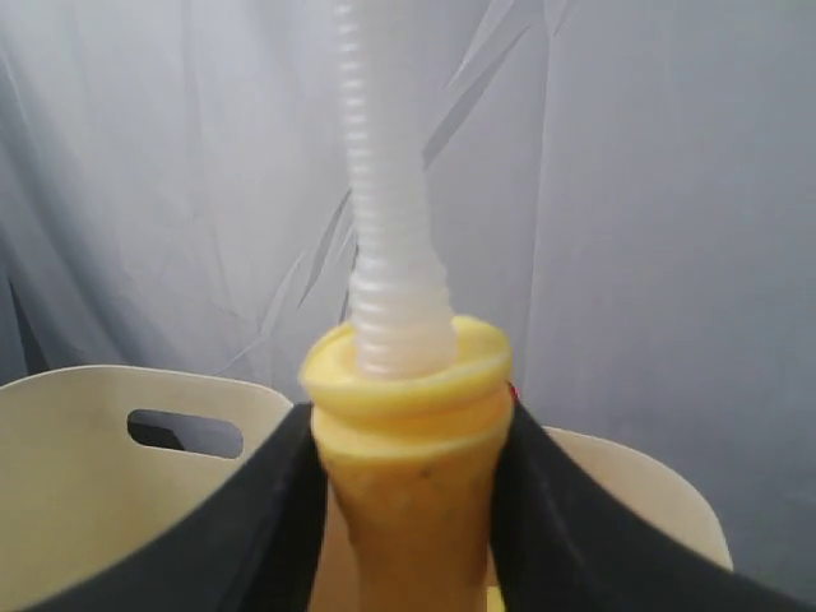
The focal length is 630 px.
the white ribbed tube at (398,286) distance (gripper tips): 42mm
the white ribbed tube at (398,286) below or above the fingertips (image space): above
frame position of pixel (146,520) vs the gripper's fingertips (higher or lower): lower
